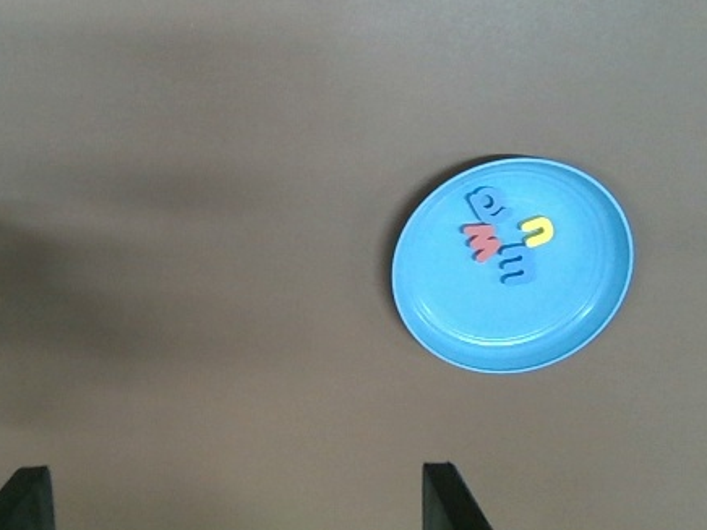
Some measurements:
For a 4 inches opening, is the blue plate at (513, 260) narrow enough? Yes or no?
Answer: no
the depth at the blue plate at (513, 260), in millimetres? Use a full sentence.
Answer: From the lens, the blue plate at (513, 260) is about 538 millimetres away.
